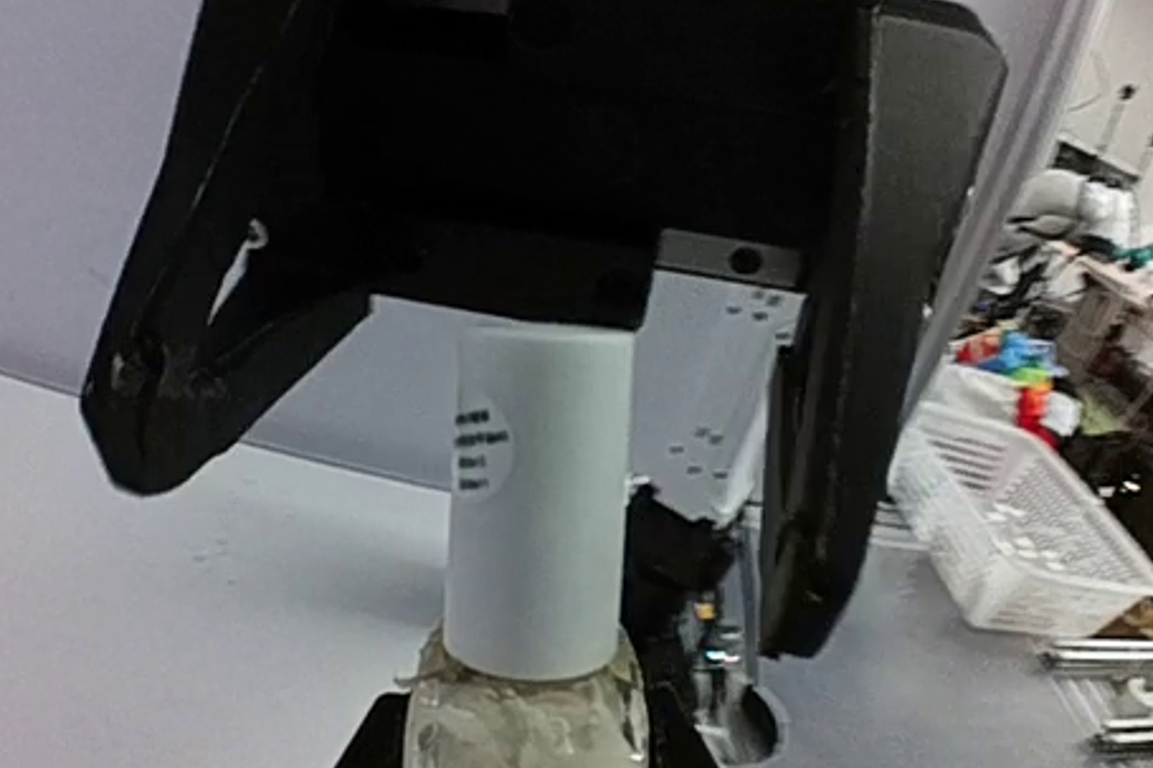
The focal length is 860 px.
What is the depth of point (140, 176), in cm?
67.7
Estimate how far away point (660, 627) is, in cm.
58.8
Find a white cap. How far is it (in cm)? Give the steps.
Pixel: (535, 500)
Opposite edges: (451, 498), (623, 507)
Span in the image = √((623 - 451)² + (507 - 498)²) = 172 px
Physical span ≈ 1.6 cm
Depth = focal length · physical span / span in the image = 860 · 1.6 / 172 = 8.0 cm
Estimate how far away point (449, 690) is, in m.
0.07
